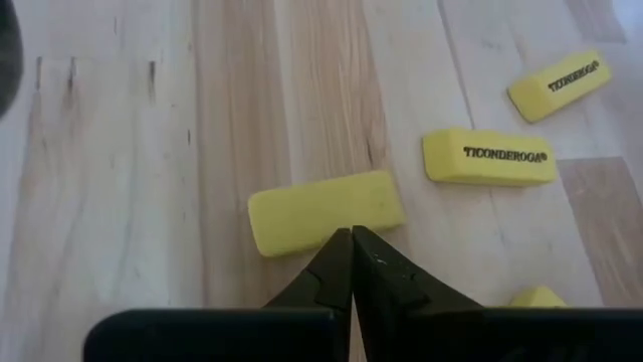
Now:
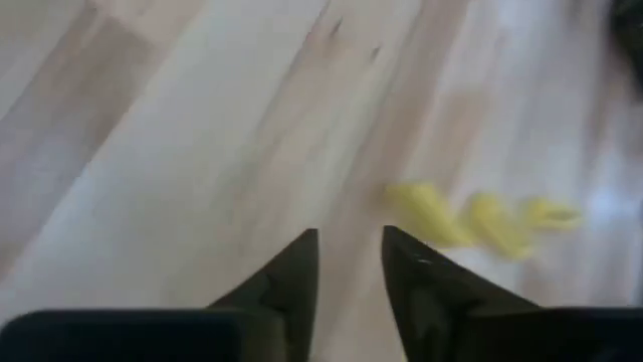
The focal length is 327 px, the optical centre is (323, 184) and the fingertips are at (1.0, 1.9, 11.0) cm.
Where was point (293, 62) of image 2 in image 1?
[26, 158]
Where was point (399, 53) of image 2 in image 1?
[190, 50]
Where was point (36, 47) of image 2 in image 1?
out of view
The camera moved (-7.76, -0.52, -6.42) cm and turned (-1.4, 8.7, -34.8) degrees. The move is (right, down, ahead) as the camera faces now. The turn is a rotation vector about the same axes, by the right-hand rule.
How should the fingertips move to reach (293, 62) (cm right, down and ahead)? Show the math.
Match in image 1: (26, 158)
Lens distortion: small
Without the rotation = (26, 158) rotated by (1.4, -8.7, 34.8) degrees = (7, -64)
Shift in x = 7 - 293 = -286 px
Pixels from centre = 7 - 323 = -316 px
Depth = (focal length * move right - pixels from centre * move ahead) / shift = (327 * (-7.76) - (-316) * (-6.42)) / (-286) = (-2537.52 - 2028.72) / (-286) = -4566.24 / (-286) = 16.0 cm
Right of the camera = (x - centre x) * depth / focal length = (293 - 323) * 16.0 / 327 = -1.5 cm
Down from the camera = (y - centre y) * depth / focal length = (62 - 184) * 16.0 / 327 = -6.0 cm
Offset = (right, down, depth) - fingertips = (-1.5, -6.0, 16.0) - (1.0, 1.9, 11.0) = (-2.5, -7.9, 5.0) cm
Between the fingers? no
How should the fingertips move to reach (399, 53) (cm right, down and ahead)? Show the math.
Match in image 1: (190, 50)
Lens distortion: small
Without the rotation = (190, 50) rotated by (1.4, -8.7, 34.8) degrees = (242, -37)
Shift in x = 242 - 399 = -157 px
Pixels from centre = 242 - 323 = -81 px
Depth = (focal length * move right - pixels from centre * move ahead) / shift = (327 * (-7.76) - (-81) * (-6.42)) / (-157) = (-2537.52 - 520.02) / (-157) = -3057.54 / (-157) = 19.5 cm
Right of the camera = (x - centre x) * depth / focal length = (399 - 323) * 19.5 / 327 = 4.5 cm
Down from the camera = (y - centre y) * depth / focal length = (53 - 184) * 19.5 / 327 = -7.8 cm
Offset = (right, down, depth) - fingertips = (4.5, -7.8, 19.5) - (1.0, 1.9, 11.0) = (3.5, -9.7, 8.5) cm
Between the fingers? no
